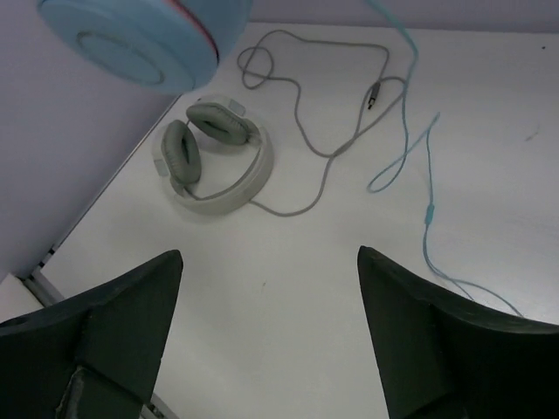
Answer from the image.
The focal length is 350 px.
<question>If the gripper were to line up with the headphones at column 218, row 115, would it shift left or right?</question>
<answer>left</answer>
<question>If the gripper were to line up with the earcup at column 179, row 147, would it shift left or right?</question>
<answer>left</answer>
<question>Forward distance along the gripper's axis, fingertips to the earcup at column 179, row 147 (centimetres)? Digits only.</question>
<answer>34.4</answer>
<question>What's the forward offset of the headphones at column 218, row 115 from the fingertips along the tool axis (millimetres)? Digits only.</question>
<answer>377</answer>
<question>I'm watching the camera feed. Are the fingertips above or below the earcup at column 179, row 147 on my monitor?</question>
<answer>below</answer>
